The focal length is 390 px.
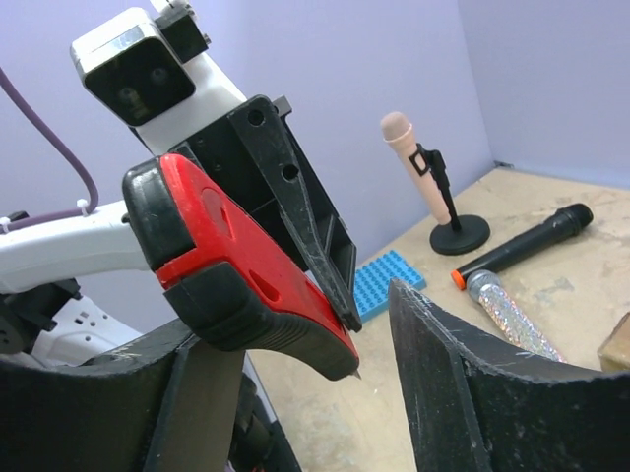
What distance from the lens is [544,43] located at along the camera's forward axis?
26.85 inches

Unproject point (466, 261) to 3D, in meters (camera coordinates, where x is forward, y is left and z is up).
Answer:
(0.698, -0.259, -0.035)

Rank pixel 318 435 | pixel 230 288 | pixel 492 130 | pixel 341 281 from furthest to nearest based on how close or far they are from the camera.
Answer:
pixel 492 130
pixel 318 435
pixel 341 281
pixel 230 288

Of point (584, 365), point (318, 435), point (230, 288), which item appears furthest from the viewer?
point (318, 435)

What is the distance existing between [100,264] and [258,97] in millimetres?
251

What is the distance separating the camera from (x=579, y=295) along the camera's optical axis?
538 millimetres

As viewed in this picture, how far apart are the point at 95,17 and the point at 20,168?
0.26 m

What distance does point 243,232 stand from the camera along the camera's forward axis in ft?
0.32

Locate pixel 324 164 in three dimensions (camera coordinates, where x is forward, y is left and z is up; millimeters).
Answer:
(782, -3, 156)

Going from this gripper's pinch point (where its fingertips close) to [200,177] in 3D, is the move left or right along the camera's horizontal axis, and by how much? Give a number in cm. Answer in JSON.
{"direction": "left", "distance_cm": 2.6}

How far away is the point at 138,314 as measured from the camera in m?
0.72

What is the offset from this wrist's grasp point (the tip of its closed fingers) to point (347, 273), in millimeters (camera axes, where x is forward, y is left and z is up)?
(50, -14, 1)

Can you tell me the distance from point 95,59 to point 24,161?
0.55 metres

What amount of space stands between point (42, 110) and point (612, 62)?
2.915 ft

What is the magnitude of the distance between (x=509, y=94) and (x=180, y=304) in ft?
2.98

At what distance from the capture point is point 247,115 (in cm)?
18.9

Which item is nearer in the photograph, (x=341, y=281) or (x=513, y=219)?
(x=341, y=281)

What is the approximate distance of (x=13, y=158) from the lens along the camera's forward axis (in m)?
0.58

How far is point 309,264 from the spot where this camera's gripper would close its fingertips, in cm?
2.2

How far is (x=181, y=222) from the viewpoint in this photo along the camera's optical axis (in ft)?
0.24

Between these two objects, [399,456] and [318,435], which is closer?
[399,456]

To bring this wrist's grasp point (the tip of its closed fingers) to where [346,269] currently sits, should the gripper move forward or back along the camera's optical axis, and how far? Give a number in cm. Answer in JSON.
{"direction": "forward", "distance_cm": 5.5}

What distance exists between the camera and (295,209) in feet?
0.59

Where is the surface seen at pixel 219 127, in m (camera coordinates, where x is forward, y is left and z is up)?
(0.199, 0.054, 0.059)

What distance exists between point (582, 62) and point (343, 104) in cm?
41.5

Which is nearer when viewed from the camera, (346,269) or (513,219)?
(346,269)

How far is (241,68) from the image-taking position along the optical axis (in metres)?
0.66
